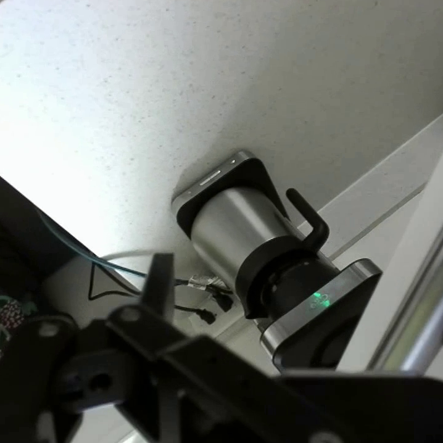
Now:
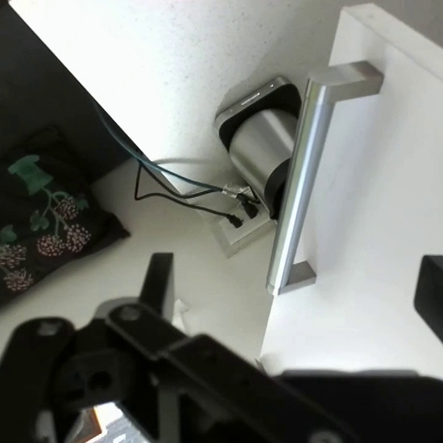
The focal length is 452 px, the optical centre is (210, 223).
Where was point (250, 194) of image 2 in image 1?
[221, 284]
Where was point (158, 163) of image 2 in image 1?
[108, 258]
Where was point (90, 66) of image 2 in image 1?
[10, 156]
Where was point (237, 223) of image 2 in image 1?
[210, 319]
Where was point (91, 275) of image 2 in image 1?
hidden
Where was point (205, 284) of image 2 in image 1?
hidden
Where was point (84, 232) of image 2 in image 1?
hidden
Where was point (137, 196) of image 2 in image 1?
[91, 295]
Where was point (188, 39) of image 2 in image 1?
[129, 116]
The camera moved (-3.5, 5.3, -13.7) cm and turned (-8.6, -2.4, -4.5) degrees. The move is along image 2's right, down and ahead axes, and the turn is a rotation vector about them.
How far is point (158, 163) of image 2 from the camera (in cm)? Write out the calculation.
Match in image 1: (108, 258)
Lens distortion: small
Corrected for the turn = (108, 258) rotated by (8.6, 2.4, 4.5) degrees = (128, 183)
Disparity in x = 128 - 158 = -30 px
Pixels from centre = 128 - 210 = -82 px
Depth = (focal length · move right - pixels from centre · move ahead) / disparity = (452 · (-3.5) - (-82) · (-13.7)) / (-30) = (-1582 - 1123.4) / (-30) = -2705.4 / (-30) = 90.2 cm
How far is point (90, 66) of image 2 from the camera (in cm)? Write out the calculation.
Match in image 1: (10, 156)
Lens distortion: small
Corrected for the turn = (10, 156) rotated by (8.6, 2.4, 4.5) degrees = (34, 71)
Disparity in x = 34 - 90 = -56 px
Pixels from centre = 34 - 210 = -176 px
Depth = (focal length · move right - pixels from centre · move ahead) / disparity = (452 · (-3.5) - (-176) · (-13.7)) / (-56) = (-1582 - 2411.2) / (-56) = -3993.2 / (-56) = 71.3 cm
